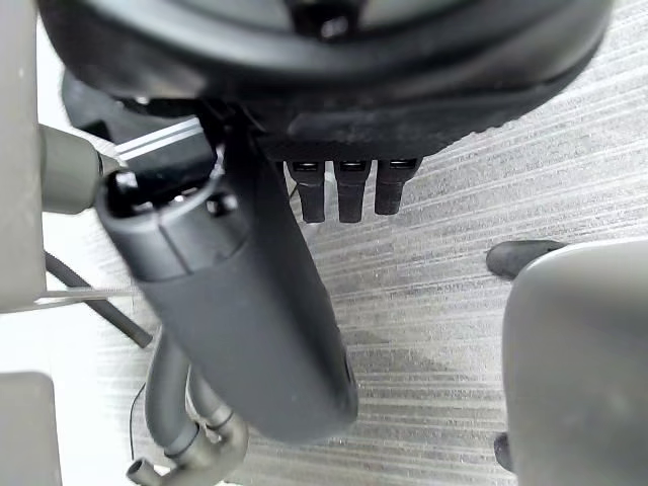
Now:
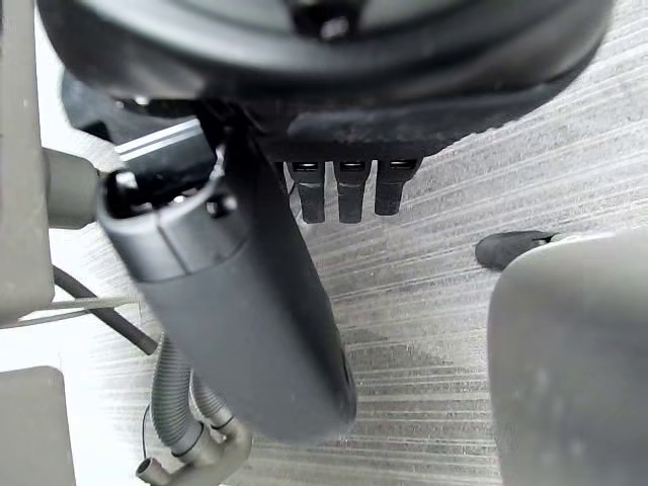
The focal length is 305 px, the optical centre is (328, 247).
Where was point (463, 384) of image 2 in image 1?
[465, 391]
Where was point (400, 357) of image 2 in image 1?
[401, 361]
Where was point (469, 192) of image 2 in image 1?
[483, 197]
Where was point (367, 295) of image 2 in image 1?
[370, 296]
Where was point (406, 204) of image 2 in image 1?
[416, 205]
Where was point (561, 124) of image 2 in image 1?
[583, 132]
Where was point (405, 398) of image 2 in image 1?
[404, 402]
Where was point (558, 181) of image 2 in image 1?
[576, 191]
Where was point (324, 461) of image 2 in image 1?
[317, 461]
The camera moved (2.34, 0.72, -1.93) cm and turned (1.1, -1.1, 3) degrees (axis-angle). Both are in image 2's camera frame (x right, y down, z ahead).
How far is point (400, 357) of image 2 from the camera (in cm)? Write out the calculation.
Same point in image 1: (401, 361)
Lens distortion: small
Without the rotation = (401, 361) rotated by (-1.1, 1.1, -3) degrees = (414, 364)
Shift in x = 414 - 400 = 14 px
Pixels from centre = 414 - 328 = 86 px
Depth = (focal length * move right - pixels from centre * move ahead) / shift = (305 * 2.34 - 86 * (-1.93)) / 14 = (713.7 - (-165.98)) / 14 = 879.68 / 14 = 62.8 cm
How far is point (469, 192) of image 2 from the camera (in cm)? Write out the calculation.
Same point in image 1: (483, 197)
Lens distortion: small
Without the rotation = (483, 197) rotated by (-1.1, 1.1, -3) degrees = (487, 194)
Shift in x = 487 - 469 = 18 px
Pixels from centre = 487 - 328 = 159 px
Depth = (focal length * move right - pixels from centre * move ahead) / shift = (305 * 2.34 - 159 * (-1.93)) / 18 = (713.7 - (-306.87)) / 18 = 1020.57 / 18 = 56.7 cm
